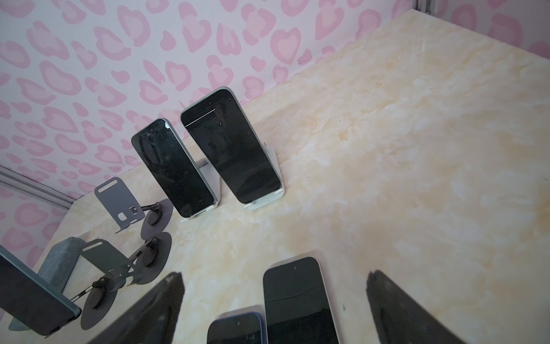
The arm's lateral step to align the jaws with the white stand located at column 278, row 194 is 0.2 in to the right.
The arm brings its fingertips to the blue phone located at column 239, row 328 by translating the gripper 1.5 in to the left, 5.8 in down and 2.1 in forward.
